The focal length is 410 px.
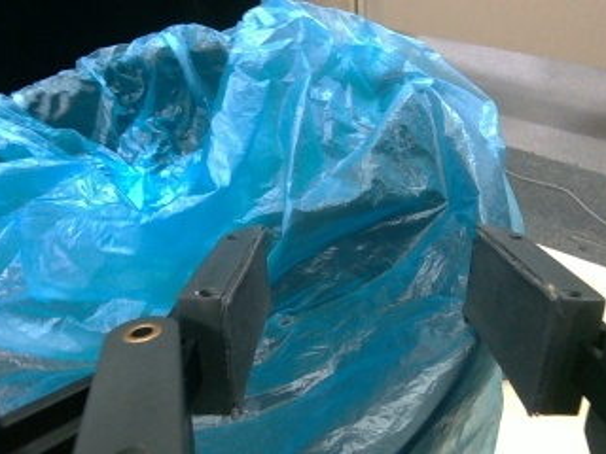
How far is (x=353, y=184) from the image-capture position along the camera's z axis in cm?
11.8

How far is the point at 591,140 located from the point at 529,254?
1.798 meters

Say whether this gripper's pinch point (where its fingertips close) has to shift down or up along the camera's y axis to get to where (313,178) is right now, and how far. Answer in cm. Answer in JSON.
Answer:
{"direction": "up", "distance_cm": 2.1}

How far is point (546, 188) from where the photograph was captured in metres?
1.355

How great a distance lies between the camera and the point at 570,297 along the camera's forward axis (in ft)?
0.216

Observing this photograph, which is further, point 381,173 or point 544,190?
point 544,190

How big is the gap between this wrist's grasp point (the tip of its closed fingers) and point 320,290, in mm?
20

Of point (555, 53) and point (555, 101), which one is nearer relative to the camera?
point (555, 53)

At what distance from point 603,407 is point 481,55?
2.319 m

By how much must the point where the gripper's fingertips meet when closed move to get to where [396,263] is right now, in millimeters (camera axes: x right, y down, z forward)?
(11, 4, 9)

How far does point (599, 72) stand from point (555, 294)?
2317mm

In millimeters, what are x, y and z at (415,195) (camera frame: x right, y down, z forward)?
(33, -9, 119)

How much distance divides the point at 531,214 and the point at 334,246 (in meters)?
1.374

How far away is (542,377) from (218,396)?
58 mm

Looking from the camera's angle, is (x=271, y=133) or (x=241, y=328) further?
(x=271, y=133)

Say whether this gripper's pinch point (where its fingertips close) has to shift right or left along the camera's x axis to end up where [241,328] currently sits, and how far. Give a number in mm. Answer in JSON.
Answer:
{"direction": "left", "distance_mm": 28}

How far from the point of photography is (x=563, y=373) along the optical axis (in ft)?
0.226

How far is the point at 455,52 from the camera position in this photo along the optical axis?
207.6 centimetres

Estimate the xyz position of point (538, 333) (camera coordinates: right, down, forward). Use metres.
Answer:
(0.042, 0.019, 0.071)

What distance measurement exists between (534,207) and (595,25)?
579 mm

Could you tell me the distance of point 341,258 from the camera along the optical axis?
0.395 ft

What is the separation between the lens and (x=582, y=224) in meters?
1.235

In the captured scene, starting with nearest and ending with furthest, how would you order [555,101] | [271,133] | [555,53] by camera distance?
[271,133], [555,53], [555,101]

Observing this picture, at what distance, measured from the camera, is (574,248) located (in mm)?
1175

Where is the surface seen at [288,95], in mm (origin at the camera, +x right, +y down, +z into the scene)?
(-5, -47, 149)

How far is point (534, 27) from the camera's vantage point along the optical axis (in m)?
1.294

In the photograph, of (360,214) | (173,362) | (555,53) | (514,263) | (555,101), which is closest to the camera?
(173,362)
